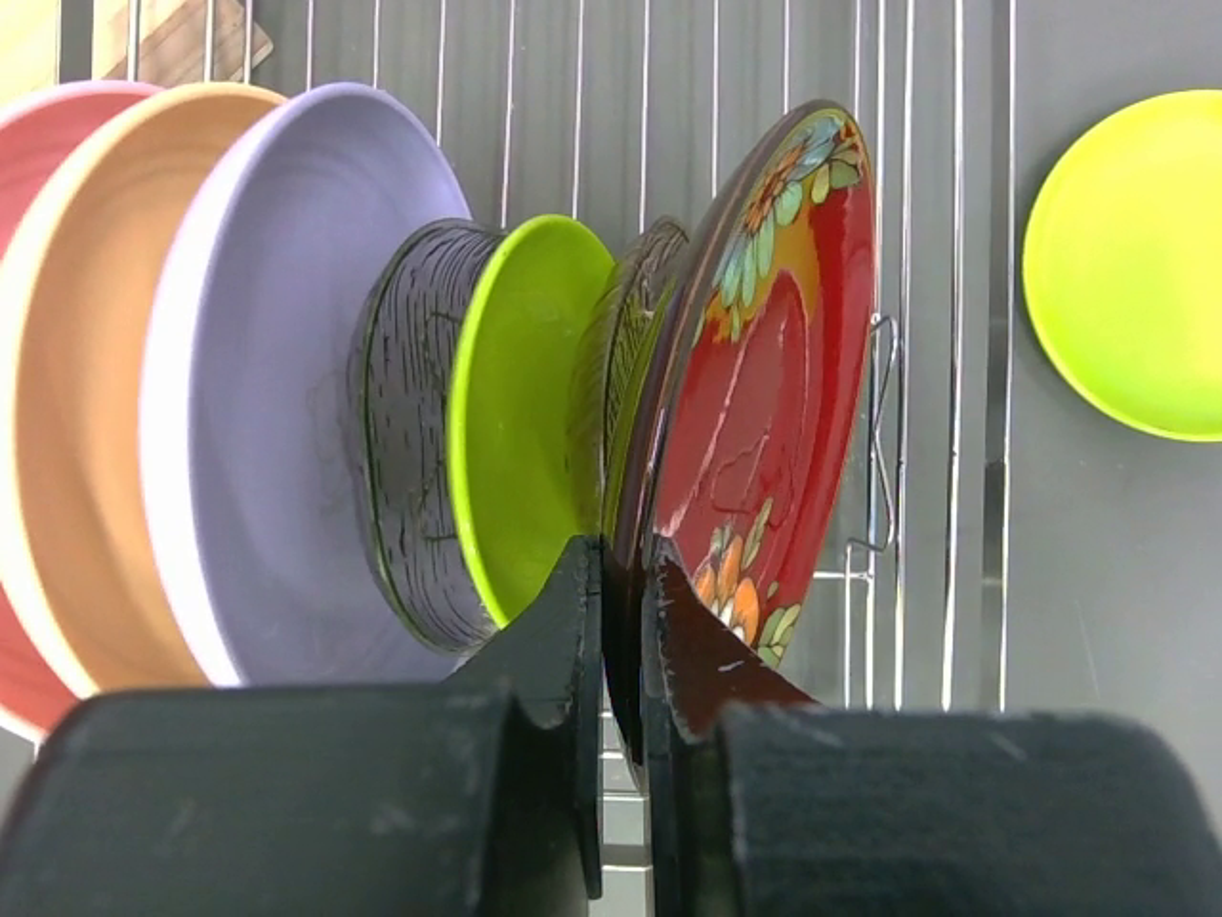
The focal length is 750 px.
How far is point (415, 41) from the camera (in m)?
0.35
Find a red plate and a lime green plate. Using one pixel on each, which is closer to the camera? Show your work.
Red plate: pixel (745, 415), depth ≈ 18.4 cm
Lime green plate: pixel (1121, 256), depth ≈ 32.6 cm
Compare the depths: 18.4 < 32.6
Closer to the camera: red plate
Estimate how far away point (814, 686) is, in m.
0.34
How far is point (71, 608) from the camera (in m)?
0.16
